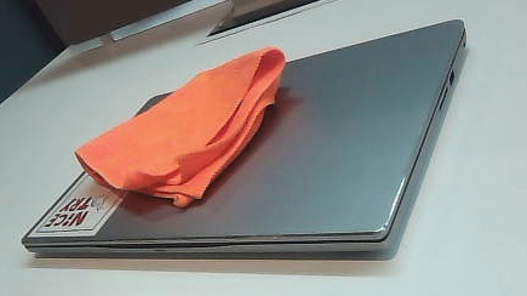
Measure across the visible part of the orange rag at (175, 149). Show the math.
True size ≈ 14.4 cm
Opposite edges: (115, 187), (276, 88)
Size in the image = sqrt((276 - 115)^2 + (187 - 88)^2) = 189 px
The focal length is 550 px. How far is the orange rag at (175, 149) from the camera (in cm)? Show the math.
Distance from the camera = focal length * true size / size in the image = 550 * 14.4 / 189 = 41.9 cm
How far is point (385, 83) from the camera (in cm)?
38.6
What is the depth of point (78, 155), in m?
0.465
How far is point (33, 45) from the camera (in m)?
2.290
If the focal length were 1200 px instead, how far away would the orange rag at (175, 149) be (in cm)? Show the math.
Distance from the camera = focal length * true size / size in the image = 1200 * 14.4 / 189 = 91.4 cm
